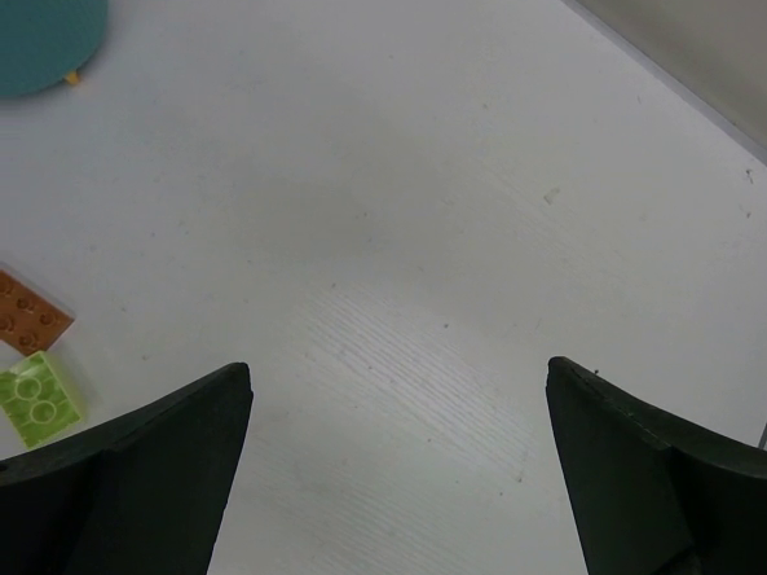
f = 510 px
Operator: How far in front of the tool tip does the teal dish at (53, 30) sit along the gripper's pointing direction, ignoring sideways offset, in centimeters? Number only.
Robot: 24
Operator: If I wanted my jaws lined up with the teal dish at (53, 30), how far would I slide sideways, in centimeters? Number only. Use signs: + is right.
Robot: -21
